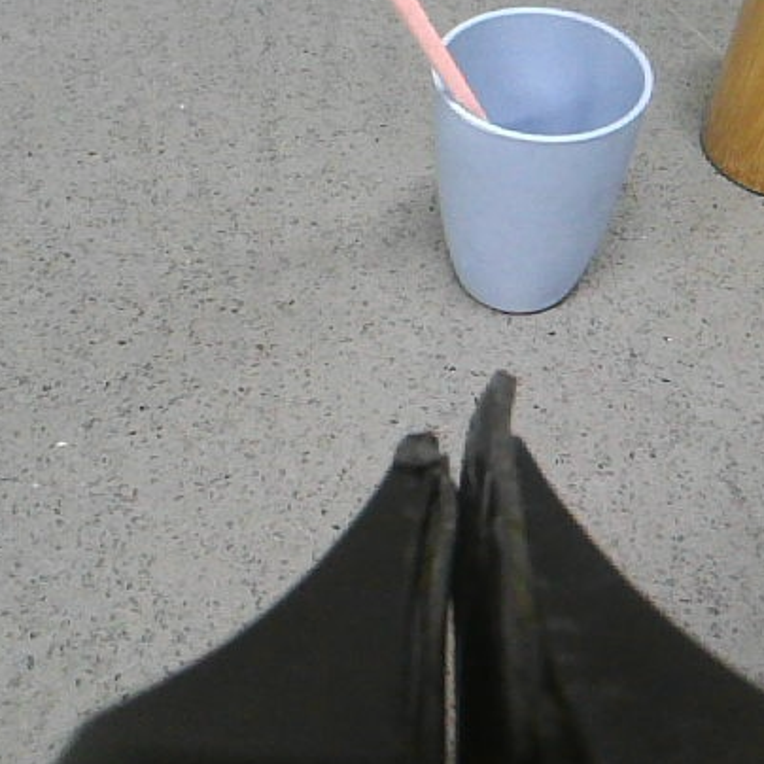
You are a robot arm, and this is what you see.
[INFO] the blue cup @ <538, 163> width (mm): 69
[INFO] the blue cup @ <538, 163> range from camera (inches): 12.2
